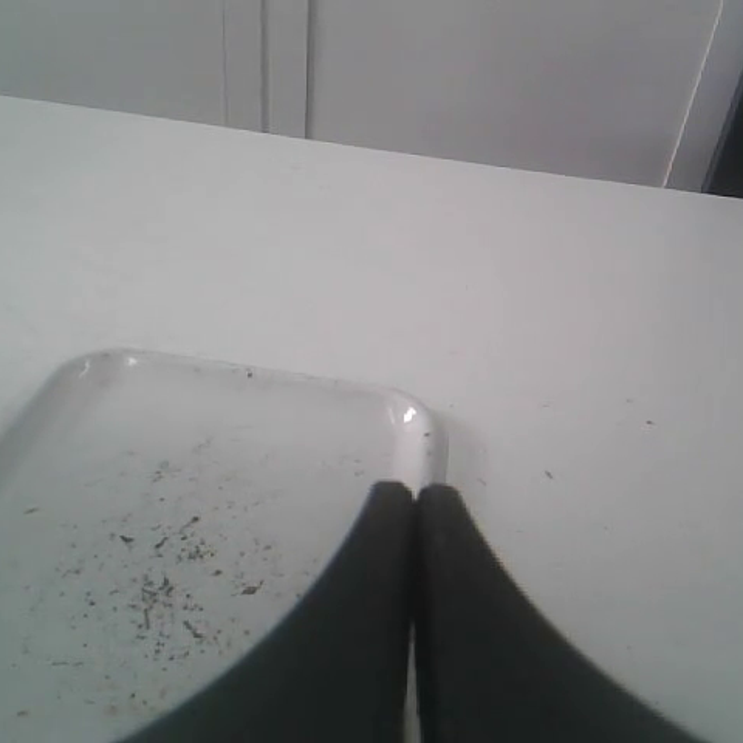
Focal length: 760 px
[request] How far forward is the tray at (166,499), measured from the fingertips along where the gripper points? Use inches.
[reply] Approx. 7.3 inches.
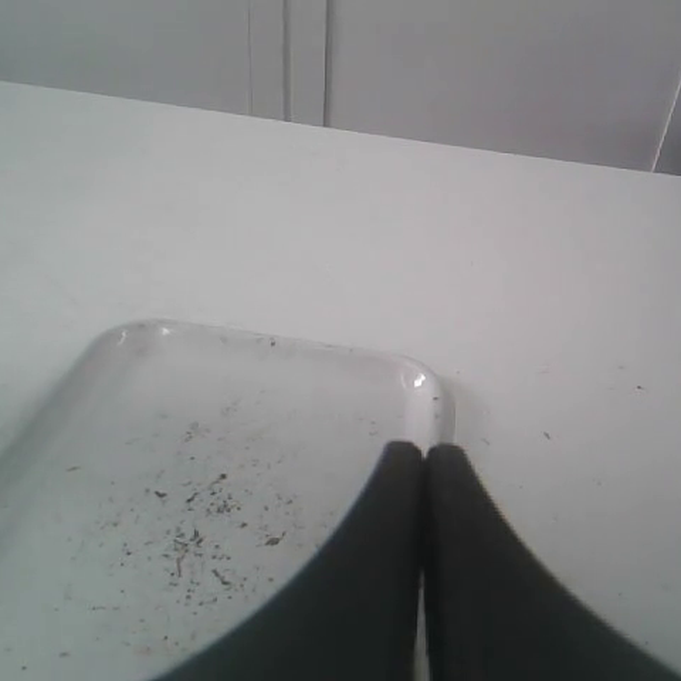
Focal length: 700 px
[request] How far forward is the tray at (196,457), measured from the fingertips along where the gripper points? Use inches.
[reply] Approx. 7.3 inches.
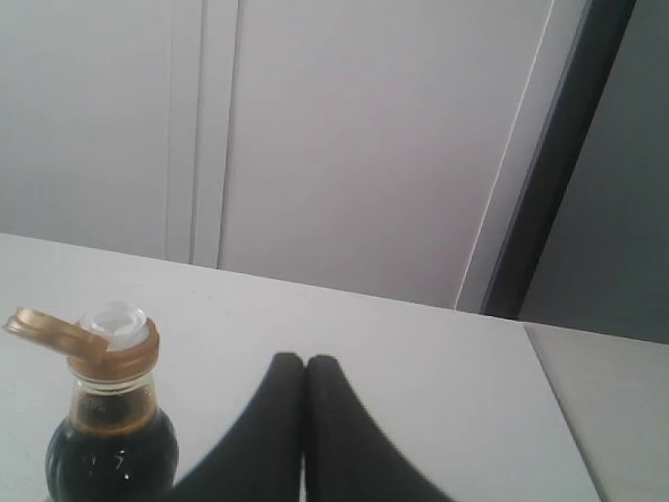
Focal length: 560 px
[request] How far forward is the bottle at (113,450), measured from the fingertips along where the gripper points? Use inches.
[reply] Approx. 4.6 inches.
